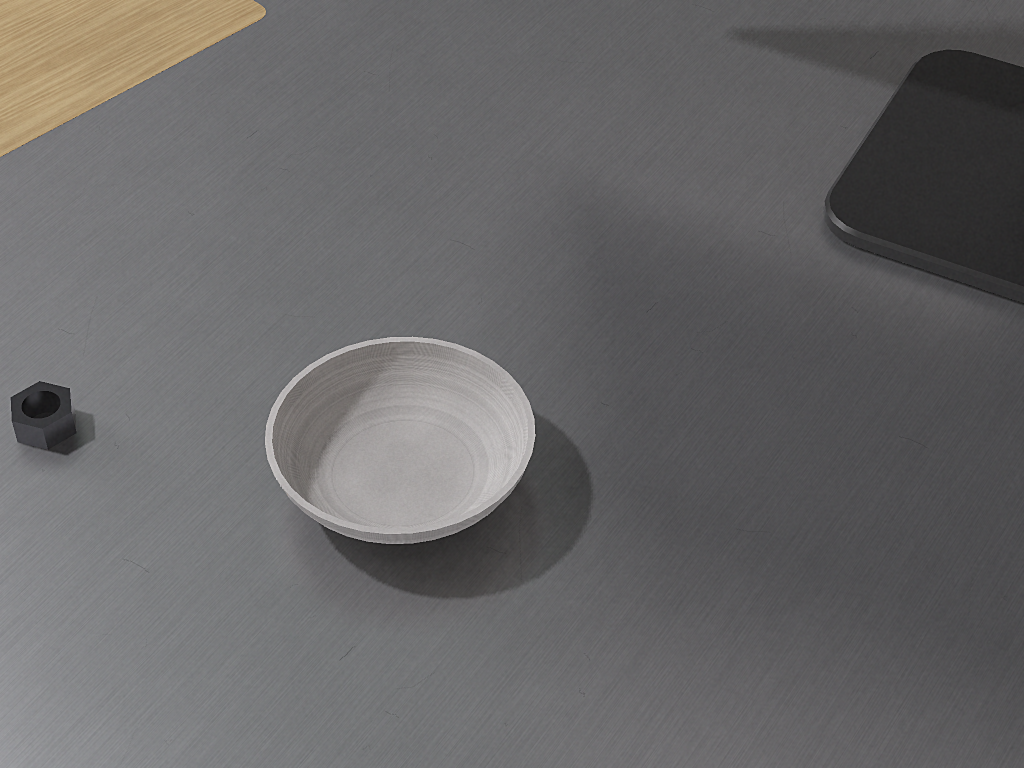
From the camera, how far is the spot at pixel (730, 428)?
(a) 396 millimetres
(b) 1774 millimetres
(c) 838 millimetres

(c)

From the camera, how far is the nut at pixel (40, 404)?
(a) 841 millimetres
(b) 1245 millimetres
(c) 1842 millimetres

(a)

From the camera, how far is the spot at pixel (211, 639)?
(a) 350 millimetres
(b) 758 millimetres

(b)

